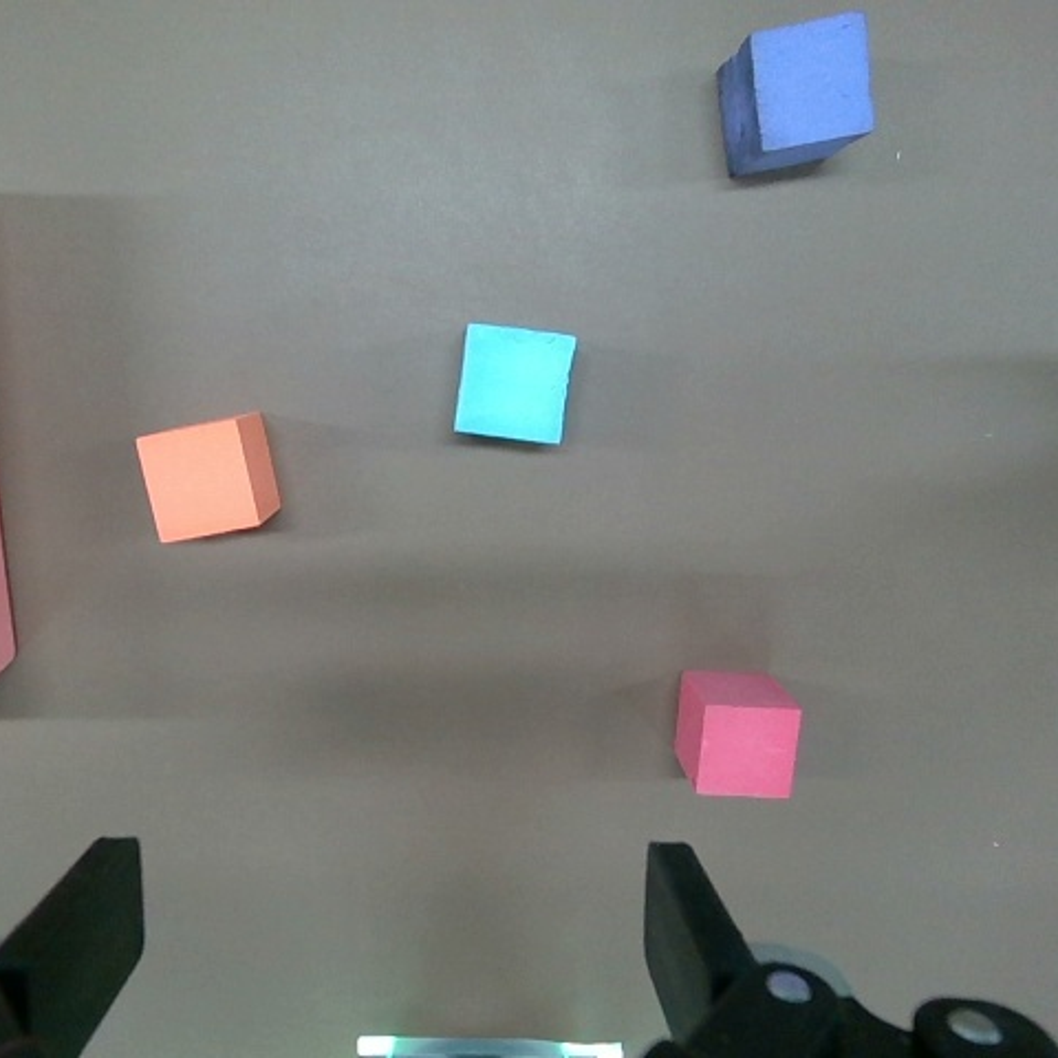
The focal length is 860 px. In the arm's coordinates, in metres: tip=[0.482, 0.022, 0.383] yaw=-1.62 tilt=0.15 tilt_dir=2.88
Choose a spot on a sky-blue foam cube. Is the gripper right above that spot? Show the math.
Sky-blue foam cube: pixel (516, 369)
Going straight down, the gripper lands at: (455, 495)
Offset right in the image ≈ 0.037 m
Offset up in the image ≈ 0.080 m
Image right, in the arm's axes = (cos(yaw), sin(yaw)) = (cos(-1.62), sin(-1.62)) = (-0.049, -0.999)
Image up, in the arm's axes = (-sin(yaw), cos(yaw)) = (0.999, -0.049)
Move = offset right * image right + offset up * image up = 0.037 * (-0.049, -0.999) + 0.080 * (0.999, -0.049) = (0.078, -0.041) m
New position = tip + move = (0.482, 0.022) + (0.078, -0.041) = (0.560, -0.019) m
Length of the move = sqrt(0.078^2 + (-0.041)^2) = 0.088 m
Lined up (within 0.02 m)? 0.088 >= 0.02, so no
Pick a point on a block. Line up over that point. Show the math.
Block: pixel (794, 89)
Going straight down, the gripper lands at: (455, 495)
Offset right in the image ≈ 0.180 m
Offset up in the image ≈ 0.221 m
Image right, in the arm's axes = (cos(yaw), sin(yaw)) = (cos(-1.62), sin(-1.62)) = (-0.049, -0.999)
Image up, in the arm's axes = (-sin(yaw), cos(yaw)) = (0.999, -0.049)
Move = offset right * image right + offset up * image up = 0.180 * (-0.049, -0.999) + 0.221 * (0.999, -0.049) = (0.212, -0.191) m
New position = tip + move = (0.482, 0.022) + (0.212, -0.191) = (0.694, -0.169) m
Length of the move = sqrt(0.212^2 + (-0.191)^2) = 0.285 m
Lined up already (within 0.02 m)? 0.285 >= 0.02, so no
